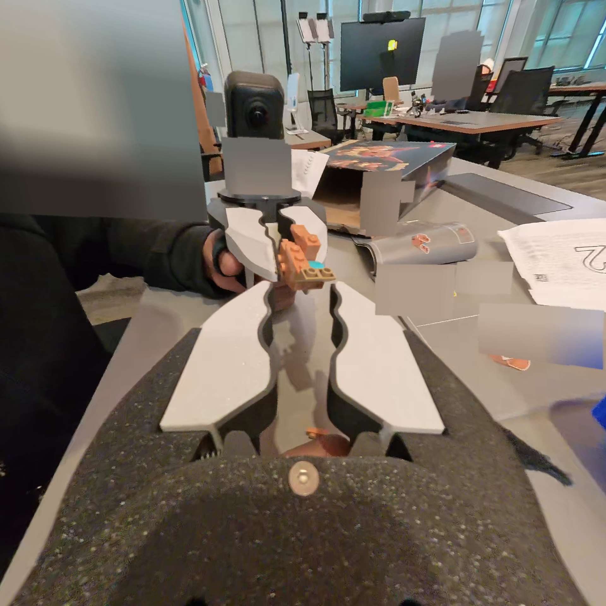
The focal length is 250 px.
**Can you tell how far the spot at [485, 94] is from the camera?**
~3262 millimetres

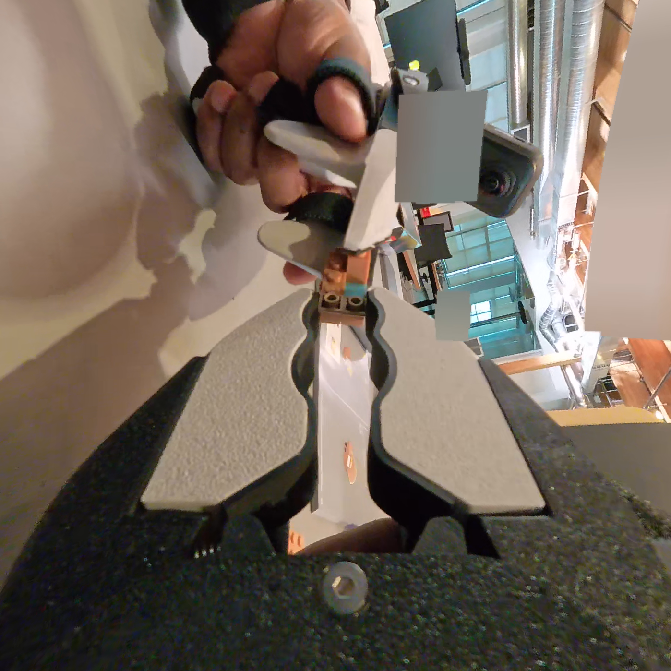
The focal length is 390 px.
**Can you tell how far the spot at [132, 83] is from the camera?**
~181 millimetres

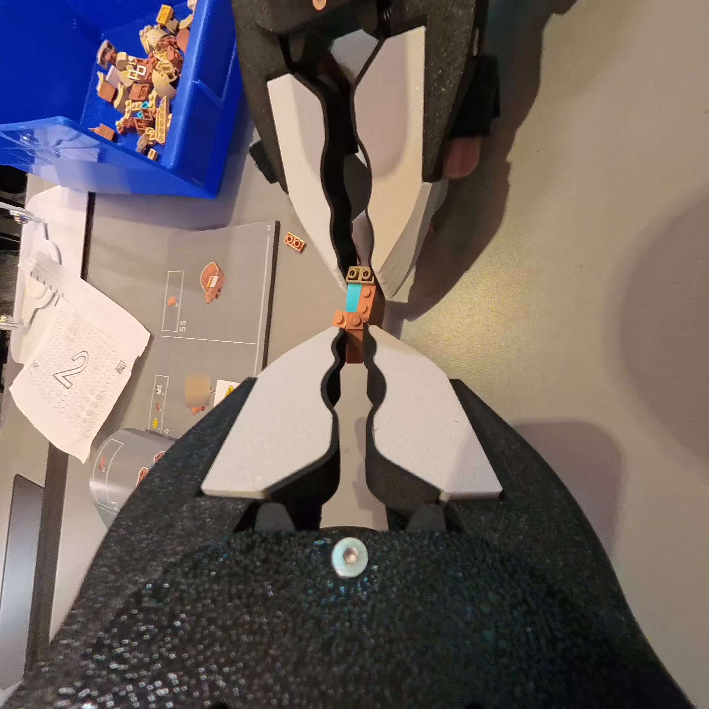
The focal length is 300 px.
**Can you tell how far the spot at [692, 253] is from the camera?**
~128 millimetres

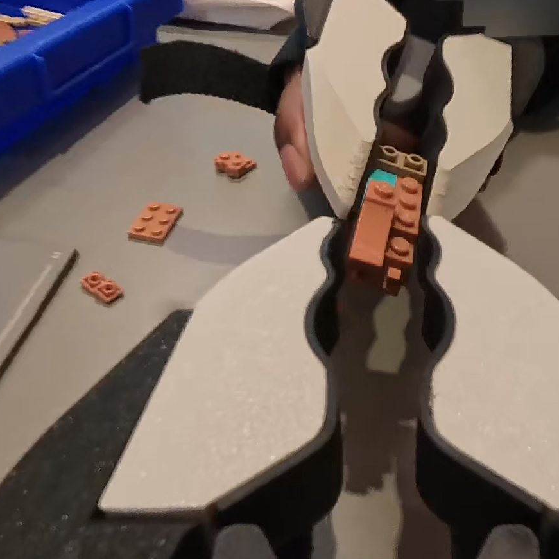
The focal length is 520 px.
**Can you tell how far the spot at [36, 343] is from the camera?**
~217 millimetres

